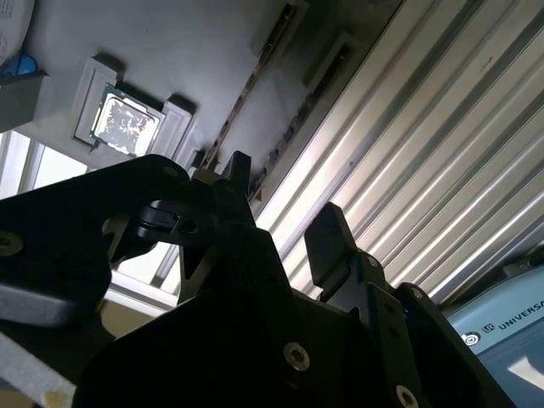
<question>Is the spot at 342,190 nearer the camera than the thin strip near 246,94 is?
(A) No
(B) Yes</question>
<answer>A</answer>
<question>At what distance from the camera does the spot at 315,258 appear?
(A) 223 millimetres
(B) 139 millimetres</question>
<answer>B</answer>
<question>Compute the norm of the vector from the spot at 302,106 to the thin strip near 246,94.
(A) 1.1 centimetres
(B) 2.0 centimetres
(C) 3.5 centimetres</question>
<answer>C</answer>
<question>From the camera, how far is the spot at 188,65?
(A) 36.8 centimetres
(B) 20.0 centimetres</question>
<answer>B</answer>
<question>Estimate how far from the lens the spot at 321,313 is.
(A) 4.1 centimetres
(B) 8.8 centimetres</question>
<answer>B</answer>
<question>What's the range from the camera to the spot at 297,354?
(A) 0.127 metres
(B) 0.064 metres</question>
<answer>B</answer>
